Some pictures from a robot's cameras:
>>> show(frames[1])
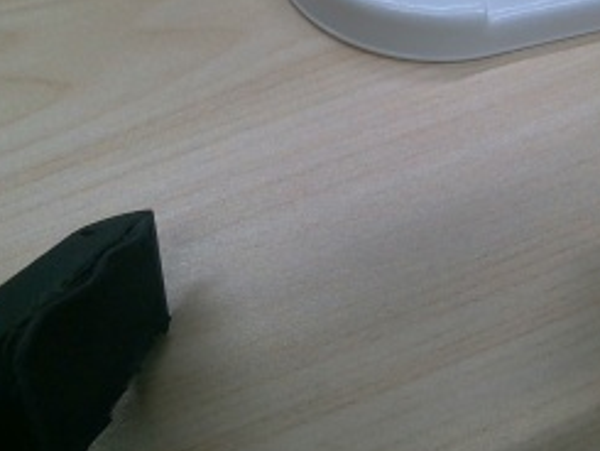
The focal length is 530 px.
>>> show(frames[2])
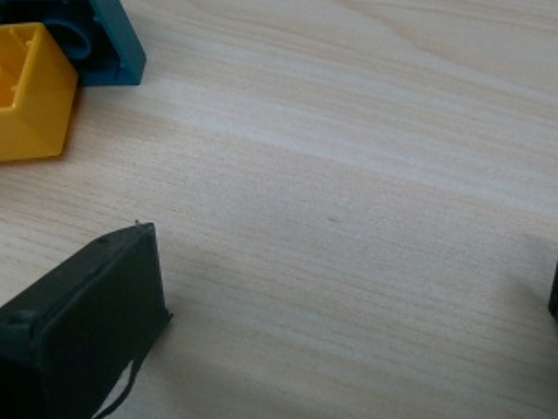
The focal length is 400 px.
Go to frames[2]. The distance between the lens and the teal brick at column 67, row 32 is 4.8 inches.
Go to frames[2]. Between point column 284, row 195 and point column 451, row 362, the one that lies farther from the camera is point column 284, row 195.
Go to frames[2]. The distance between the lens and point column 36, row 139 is 4.4 inches.
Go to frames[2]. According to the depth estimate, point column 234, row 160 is 4.6 inches from the camera.
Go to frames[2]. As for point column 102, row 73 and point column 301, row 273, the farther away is point column 102, row 73.
